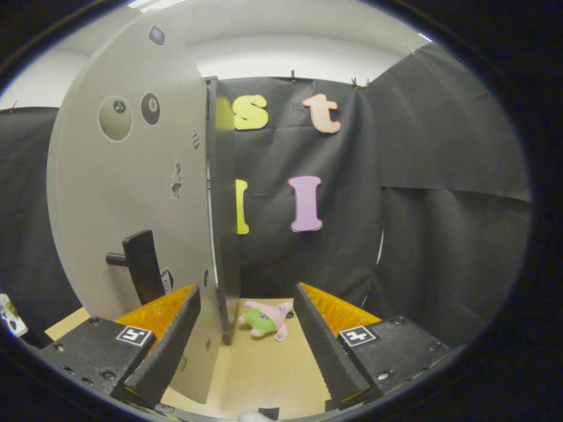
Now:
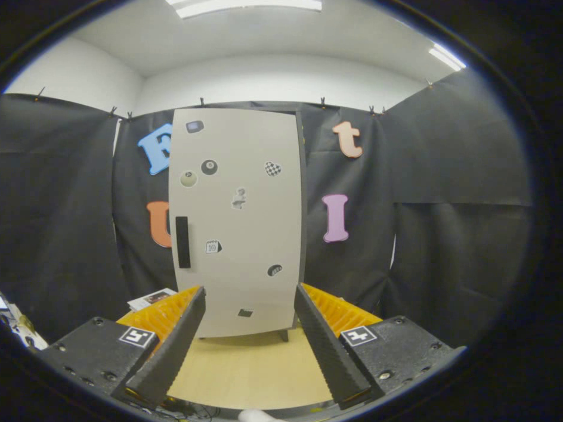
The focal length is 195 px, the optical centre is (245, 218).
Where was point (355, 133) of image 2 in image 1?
[332, 106]
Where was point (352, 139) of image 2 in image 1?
[328, 112]
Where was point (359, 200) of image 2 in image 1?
[337, 183]
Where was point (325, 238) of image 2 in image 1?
[293, 227]
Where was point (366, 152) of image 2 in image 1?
[346, 127]
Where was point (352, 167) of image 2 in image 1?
[327, 145]
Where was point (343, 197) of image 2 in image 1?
[316, 179]
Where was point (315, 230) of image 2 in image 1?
[281, 217]
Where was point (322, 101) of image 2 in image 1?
[292, 74]
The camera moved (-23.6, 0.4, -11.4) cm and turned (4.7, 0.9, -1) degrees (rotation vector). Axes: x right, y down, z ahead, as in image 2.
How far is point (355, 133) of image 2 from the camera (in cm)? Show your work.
Match in image 1: (332, 106)
Lens distortion: too large to triangulate
Estimated depth ≈ 100.9 cm
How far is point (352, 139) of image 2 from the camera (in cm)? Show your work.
Match in image 1: (328, 112)
Lens distortion: too large to triangulate
Estimated depth ≈ 101.5 cm
